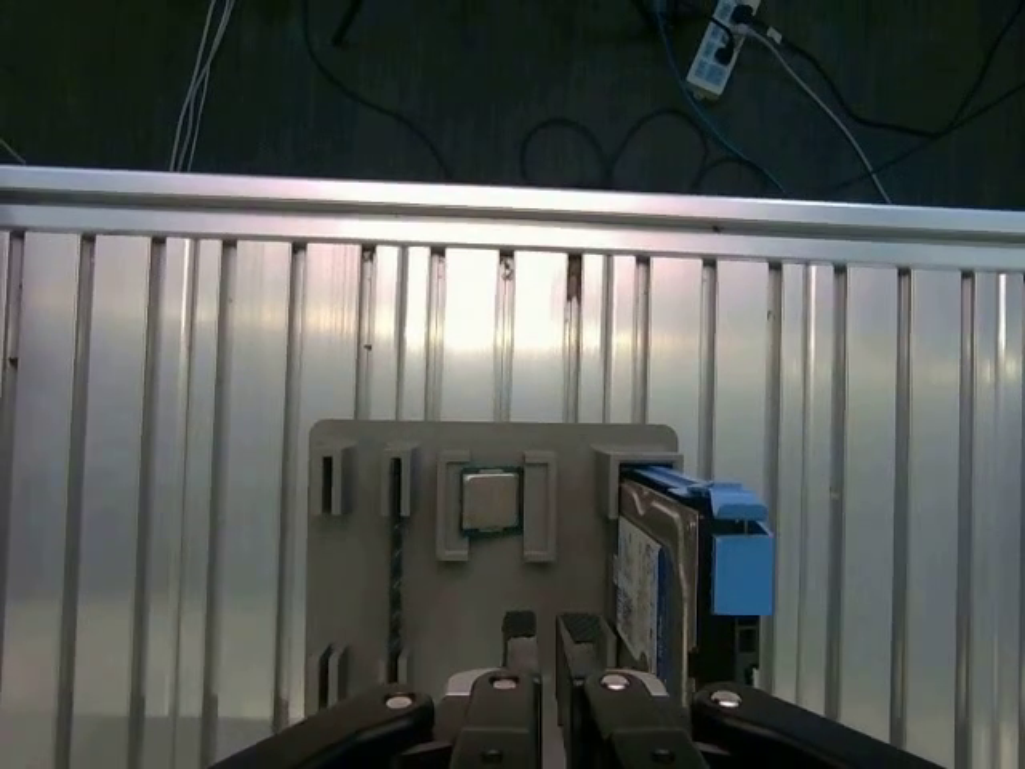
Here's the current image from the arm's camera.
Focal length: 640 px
Query: Looking at the picture, what's the actual width of the square processor chip?
Result: Best guess: 1.3 in.
Query: Give me the direct distance from the square processor chip at column 489, row 502 to the holder at column 370, row 561.
Result: approx 2.9 in
Query: What's the camera's distance to the holder?
Result: 13.9 in, roughly.
